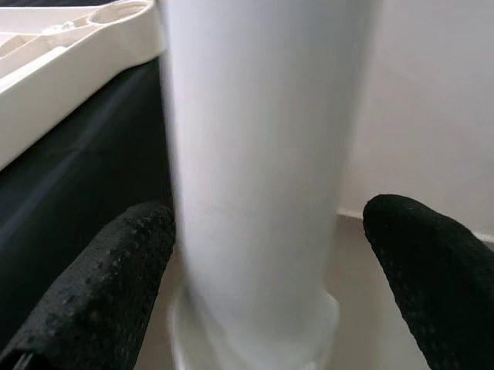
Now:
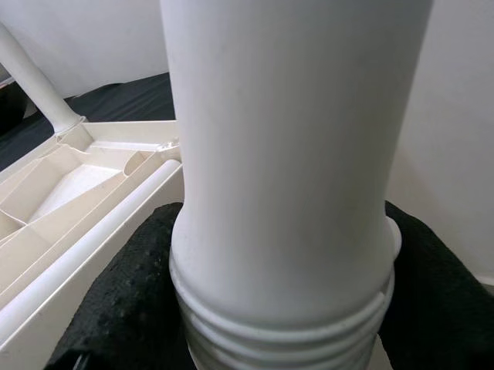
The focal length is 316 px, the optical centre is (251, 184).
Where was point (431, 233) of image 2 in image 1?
on the gripper
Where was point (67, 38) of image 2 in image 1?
out of view
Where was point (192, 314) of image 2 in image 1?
moved
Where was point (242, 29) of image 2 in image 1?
out of view
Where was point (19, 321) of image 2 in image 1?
out of view
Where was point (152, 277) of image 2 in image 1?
on the gripper
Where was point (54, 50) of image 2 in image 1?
out of view
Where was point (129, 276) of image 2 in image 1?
on the gripper
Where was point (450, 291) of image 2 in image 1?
on the gripper
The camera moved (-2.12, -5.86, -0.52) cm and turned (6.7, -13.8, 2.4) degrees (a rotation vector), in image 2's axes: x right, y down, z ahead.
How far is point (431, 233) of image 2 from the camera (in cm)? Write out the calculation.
Same point in image 1: it moves with the camera, so can't triangulate
Estimated depth ≈ 7.3 cm
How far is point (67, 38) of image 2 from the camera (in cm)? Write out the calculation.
Same point in image 1: out of view, so can't triangulate
Estimated depth ≈ 81.8 cm
